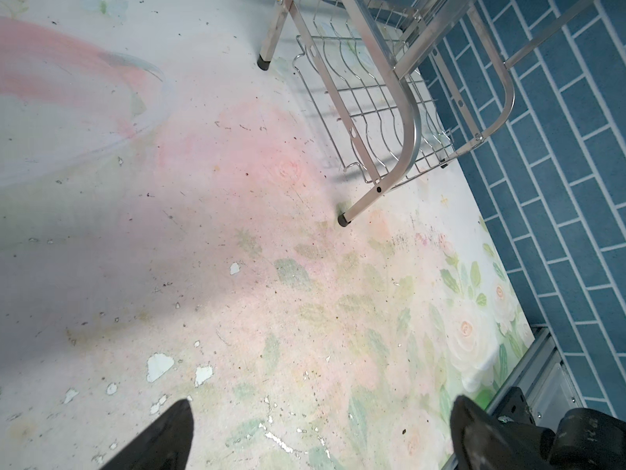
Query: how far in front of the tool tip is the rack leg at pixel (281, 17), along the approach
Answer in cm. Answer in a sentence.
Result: The forward distance from the fingertips along the tool axis to the rack leg at pixel (281, 17) is 31.7cm.
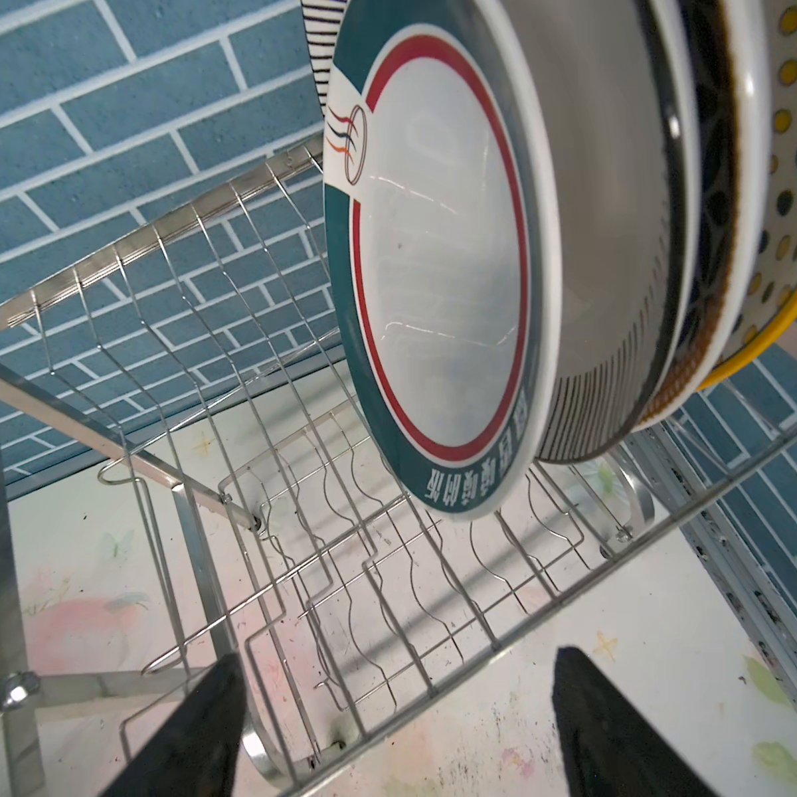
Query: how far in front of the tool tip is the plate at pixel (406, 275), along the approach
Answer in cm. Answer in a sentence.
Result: The forward distance from the fingertips along the tool axis to the plate at pixel (406, 275) is 15.0cm.
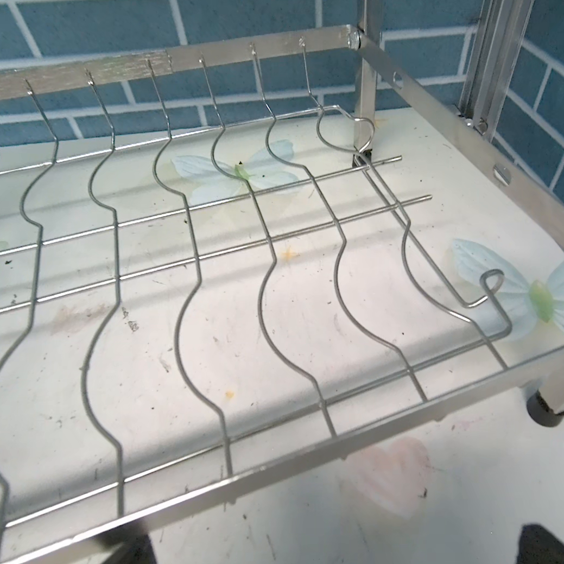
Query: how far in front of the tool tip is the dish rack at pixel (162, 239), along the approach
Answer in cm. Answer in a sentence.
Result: The forward distance from the fingertips along the tool axis to the dish rack at pixel (162, 239) is 18.5cm.
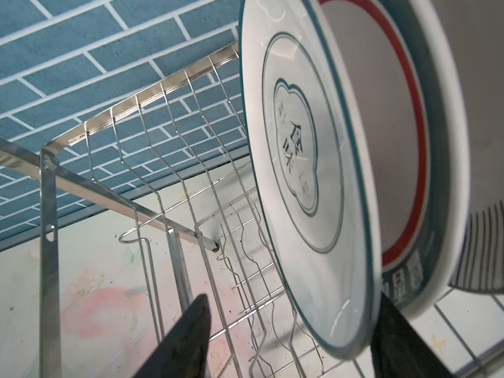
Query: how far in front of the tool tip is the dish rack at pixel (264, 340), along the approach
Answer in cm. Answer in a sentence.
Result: The forward distance from the fingertips along the tool axis to the dish rack at pixel (264, 340) is 18.7cm.
